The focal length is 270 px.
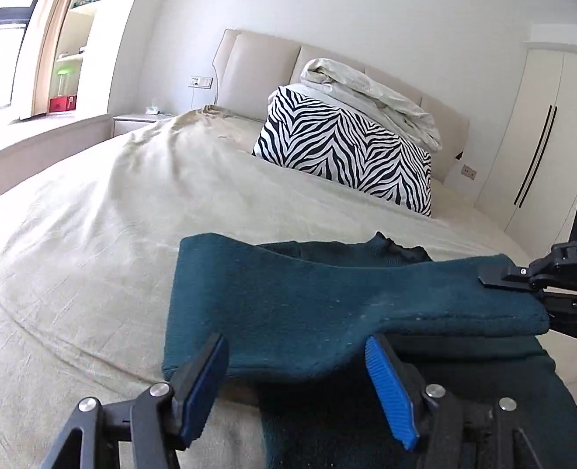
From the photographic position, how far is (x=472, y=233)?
2.733 feet

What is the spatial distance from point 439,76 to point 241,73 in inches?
63.80

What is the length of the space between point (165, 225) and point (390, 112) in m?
1.009

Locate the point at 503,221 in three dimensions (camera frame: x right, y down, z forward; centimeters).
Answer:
(203.6, -19.8, 196.5)

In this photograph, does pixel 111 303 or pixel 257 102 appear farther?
pixel 257 102

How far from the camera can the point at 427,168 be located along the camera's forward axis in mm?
906

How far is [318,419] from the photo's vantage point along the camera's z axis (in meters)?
0.158

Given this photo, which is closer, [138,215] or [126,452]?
[126,452]

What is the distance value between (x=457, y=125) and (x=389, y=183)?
1769mm

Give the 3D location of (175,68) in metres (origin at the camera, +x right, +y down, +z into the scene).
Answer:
(-0.924, -1.394, 1.769)

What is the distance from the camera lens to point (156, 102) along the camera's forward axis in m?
1.878

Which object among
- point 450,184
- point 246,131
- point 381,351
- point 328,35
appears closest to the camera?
point 381,351

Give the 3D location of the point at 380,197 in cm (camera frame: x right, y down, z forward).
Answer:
(29.3, -12.2, 82.3)

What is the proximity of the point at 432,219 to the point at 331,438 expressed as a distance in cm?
80.0

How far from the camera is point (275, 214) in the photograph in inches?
17.56

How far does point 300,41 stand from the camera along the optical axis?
1.694 metres

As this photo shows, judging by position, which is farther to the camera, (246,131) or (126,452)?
(246,131)

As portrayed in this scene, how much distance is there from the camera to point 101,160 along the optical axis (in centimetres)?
45.9

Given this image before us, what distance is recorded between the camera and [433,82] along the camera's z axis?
5.853 ft

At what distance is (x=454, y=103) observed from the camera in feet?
6.075

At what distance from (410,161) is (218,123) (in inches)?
35.02

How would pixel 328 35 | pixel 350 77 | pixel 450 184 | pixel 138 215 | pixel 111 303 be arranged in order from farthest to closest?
pixel 450 184 → pixel 328 35 → pixel 350 77 → pixel 138 215 → pixel 111 303

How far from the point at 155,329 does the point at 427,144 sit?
3.840 ft
